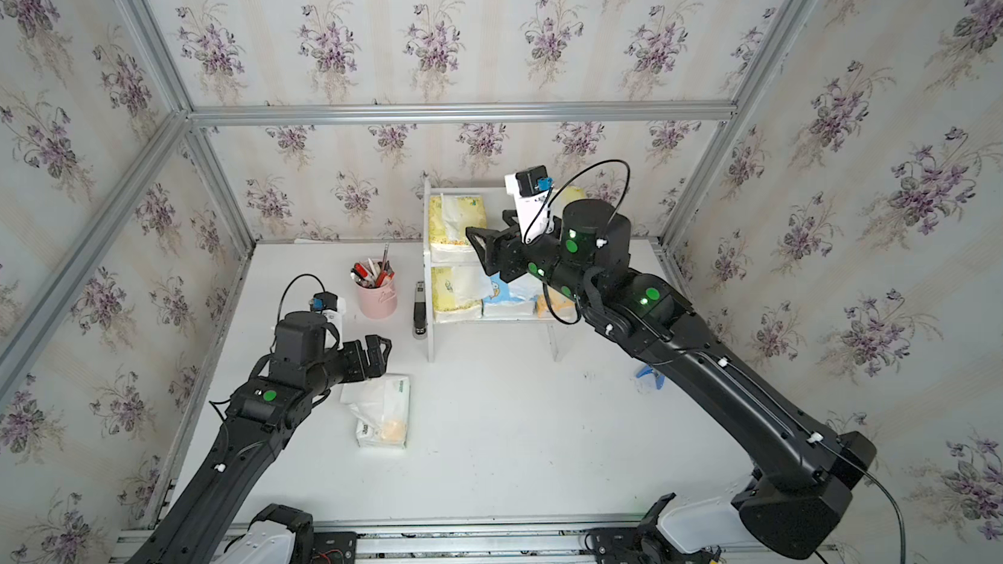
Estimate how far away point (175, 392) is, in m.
0.937
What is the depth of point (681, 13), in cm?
84.5
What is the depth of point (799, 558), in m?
0.435
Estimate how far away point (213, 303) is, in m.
1.095
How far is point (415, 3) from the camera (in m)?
0.832
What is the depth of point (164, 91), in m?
0.888
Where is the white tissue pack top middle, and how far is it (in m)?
(379, 405), 0.871 m
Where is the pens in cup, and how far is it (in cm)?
(370, 275), 102.2 cm
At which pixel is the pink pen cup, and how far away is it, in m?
(376, 303), 1.009 m
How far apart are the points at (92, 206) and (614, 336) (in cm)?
82.3
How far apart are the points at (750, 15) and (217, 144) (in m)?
1.140
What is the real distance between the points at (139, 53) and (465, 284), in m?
0.751
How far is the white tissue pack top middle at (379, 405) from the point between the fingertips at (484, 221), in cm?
44.0
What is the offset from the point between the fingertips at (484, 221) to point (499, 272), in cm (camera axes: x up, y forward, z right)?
-7.7, -6.7, 1.4
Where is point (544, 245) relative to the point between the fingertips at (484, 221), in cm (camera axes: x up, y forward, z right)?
-4.4, -9.8, 6.5
